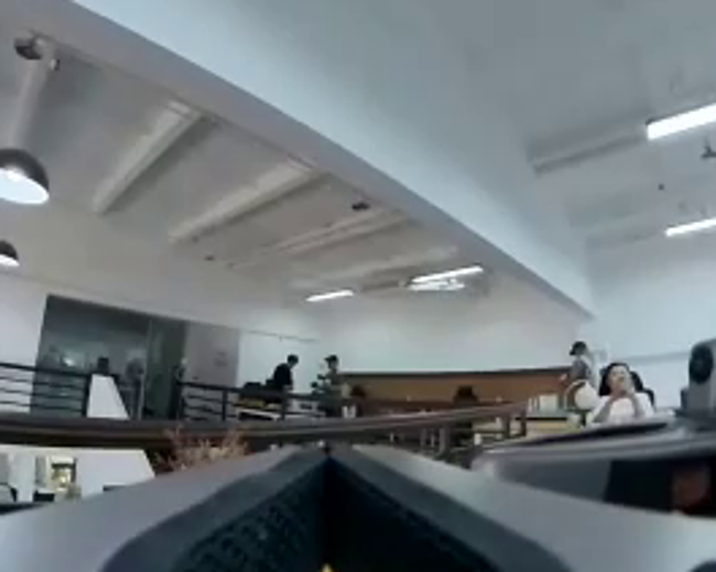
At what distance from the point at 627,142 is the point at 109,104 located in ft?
16.531

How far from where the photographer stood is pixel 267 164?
14.433 feet

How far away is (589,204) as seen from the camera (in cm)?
479.3

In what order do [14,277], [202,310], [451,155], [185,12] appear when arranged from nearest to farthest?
[185,12], [451,155], [14,277], [202,310]

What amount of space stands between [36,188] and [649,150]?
5269mm

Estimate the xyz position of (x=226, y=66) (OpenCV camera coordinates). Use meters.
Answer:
(-0.441, -0.750, 1.237)

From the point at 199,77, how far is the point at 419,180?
1.241 meters

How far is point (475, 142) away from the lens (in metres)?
2.943

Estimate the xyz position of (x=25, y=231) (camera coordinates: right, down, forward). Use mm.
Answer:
(-4495, -680, 4525)

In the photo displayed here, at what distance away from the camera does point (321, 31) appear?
1718mm

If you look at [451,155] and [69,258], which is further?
[69,258]

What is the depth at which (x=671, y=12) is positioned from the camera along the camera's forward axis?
228.9 cm

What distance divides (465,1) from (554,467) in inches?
123.28

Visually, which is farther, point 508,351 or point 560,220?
point 508,351

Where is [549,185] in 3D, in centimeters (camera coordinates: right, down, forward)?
(218.0, -110.9, 438.6)

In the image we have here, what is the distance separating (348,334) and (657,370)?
4544 millimetres

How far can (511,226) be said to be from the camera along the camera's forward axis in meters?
3.170

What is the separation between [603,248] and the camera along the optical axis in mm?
5547

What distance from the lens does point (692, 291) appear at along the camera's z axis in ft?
15.788

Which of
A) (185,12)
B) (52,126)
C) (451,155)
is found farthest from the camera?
(52,126)

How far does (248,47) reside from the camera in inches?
52.58

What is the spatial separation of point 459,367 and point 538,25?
469.5 centimetres
